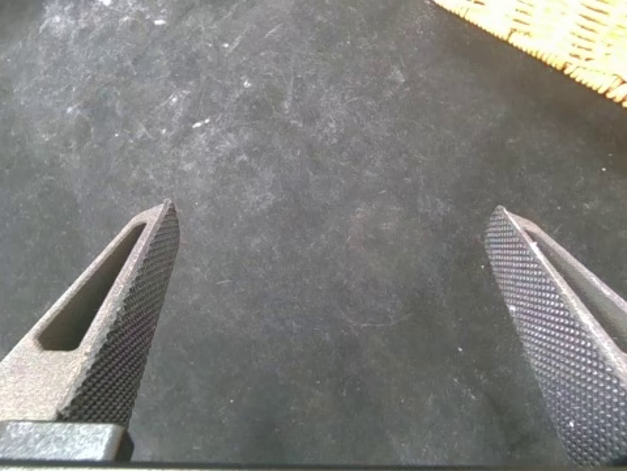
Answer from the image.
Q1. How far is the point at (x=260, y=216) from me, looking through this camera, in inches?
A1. 9.0 inches.

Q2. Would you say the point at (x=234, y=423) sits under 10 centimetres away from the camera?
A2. No

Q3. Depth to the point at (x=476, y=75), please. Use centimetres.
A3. Somewhere near 22.1 centimetres.

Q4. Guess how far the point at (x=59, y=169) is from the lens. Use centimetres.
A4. Roughly 27.2 centimetres.

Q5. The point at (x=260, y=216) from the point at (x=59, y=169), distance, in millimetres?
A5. Estimated: 149 millimetres.

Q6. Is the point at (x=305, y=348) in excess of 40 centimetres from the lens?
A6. No

